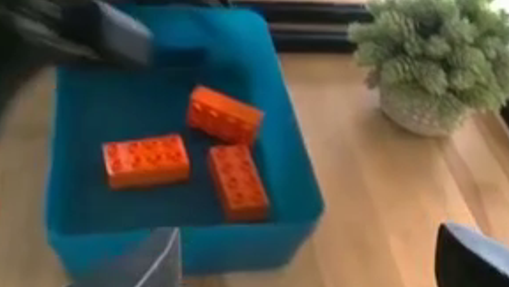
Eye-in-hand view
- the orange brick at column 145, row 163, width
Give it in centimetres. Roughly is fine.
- 4 centimetres or so.
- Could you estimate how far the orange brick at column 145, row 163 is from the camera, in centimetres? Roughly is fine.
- 46 centimetres.
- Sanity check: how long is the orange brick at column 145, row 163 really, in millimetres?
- It measures roughly 62 millimetres.
